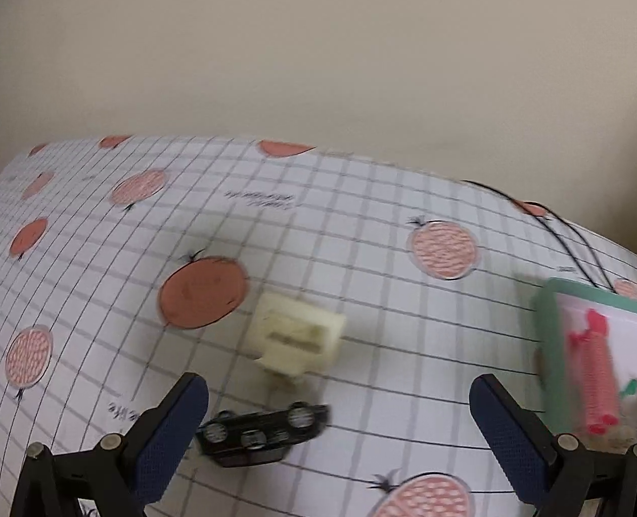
How far away does the surface at column 91, row 321 sit from the point where this was shot?
A) 117mm
B) 198mm
C) 69mm
D) 335mm
B
Tell which is farther away: the surface at column 337, row 111 or the black toy car at column 263, row 433.
A) the surface at column 337, row 111
B) the black toy car at column 263, row 433
A
Now determine: the surface at column 347, row 441 or the surface at column 476, row 138, which is farther from the camera?
A) the surface at column 347, row 441
B) the surface at column 476, row 138
B
the depth at the surface at column 493, row 174?
A) 2369mm
B) 369mm
C) 1275mm
D) 686mm
B
Which has more distance from the camera: the surface at column 215, row 283 or the surface at column 389, row 470?
A) the surface at column 389, row 470
B) the surface at column 215, row 283
B
Next, the distance between the surface at column 91, row 321 and the black toy car at column 263, row 433.
A) 417mm
B) 113mm
C) 270mm
D) 175mm
D
